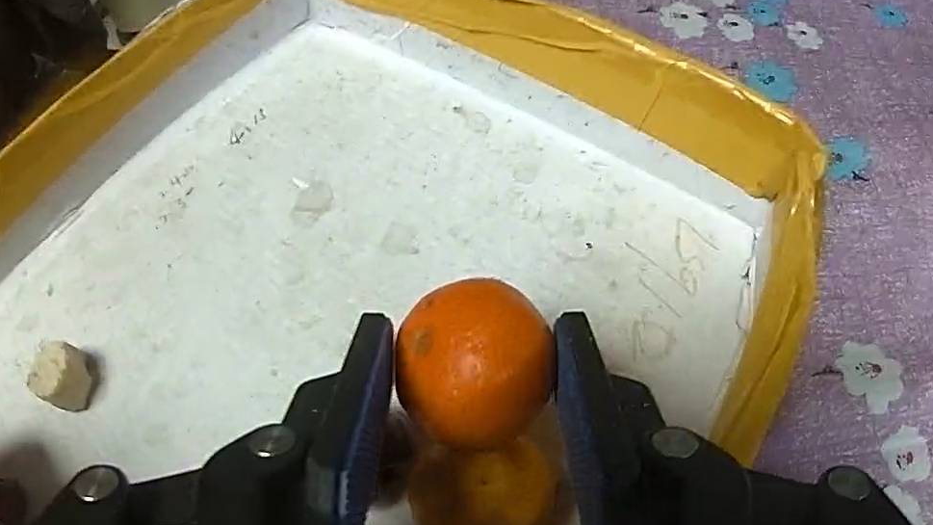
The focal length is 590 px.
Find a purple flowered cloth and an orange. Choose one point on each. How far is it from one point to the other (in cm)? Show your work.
Purple flowered cloth: at (868, 24), depth ~ 23.5 cm
Orange: at (473, 346), depth ~ 10.0 cm
Offset in the image plane ~ 22.2 cm
Depth offset = 23.5 - 10.0 = 13.5 cm
Distance = sqrt(offset in the image plane**2 + depth offset**2) = sqrt(22.2**2 + 13.5**2) = 26.0 cm
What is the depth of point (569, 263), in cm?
16.8
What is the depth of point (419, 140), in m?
0.202
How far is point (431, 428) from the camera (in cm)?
10.4
